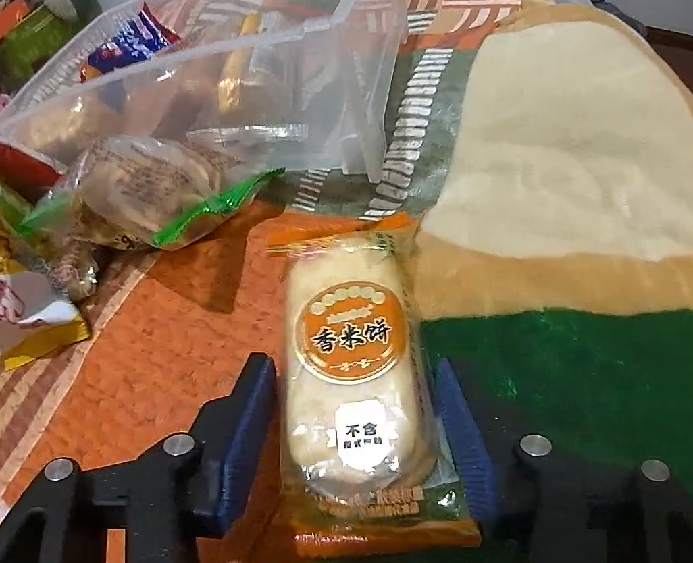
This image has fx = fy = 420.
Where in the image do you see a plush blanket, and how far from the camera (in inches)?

column 581, row 194, 5.9 in

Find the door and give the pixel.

Door not visible.

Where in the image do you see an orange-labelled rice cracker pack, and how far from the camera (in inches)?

column 352, row 357, 4.0 in

